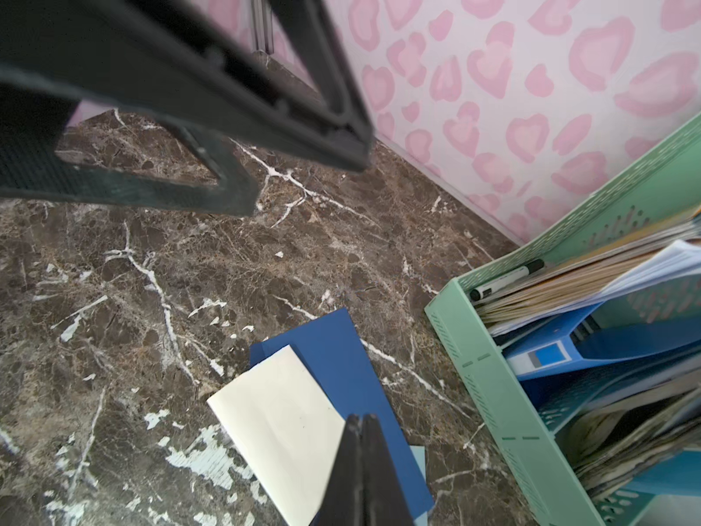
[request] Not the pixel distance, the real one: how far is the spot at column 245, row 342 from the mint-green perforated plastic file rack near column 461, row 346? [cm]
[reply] around 25.7 centimeters
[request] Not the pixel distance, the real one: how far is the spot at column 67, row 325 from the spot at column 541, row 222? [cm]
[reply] around 65.6 centimeters
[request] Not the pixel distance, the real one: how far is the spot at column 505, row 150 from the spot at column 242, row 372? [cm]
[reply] around 47.2 centimeters
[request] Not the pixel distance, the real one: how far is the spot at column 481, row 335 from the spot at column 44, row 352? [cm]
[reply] around 46.3 centimeters
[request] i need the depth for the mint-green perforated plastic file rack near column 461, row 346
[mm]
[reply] around 349 millimeters
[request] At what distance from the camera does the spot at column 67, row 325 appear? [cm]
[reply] around 33.4 centimeters
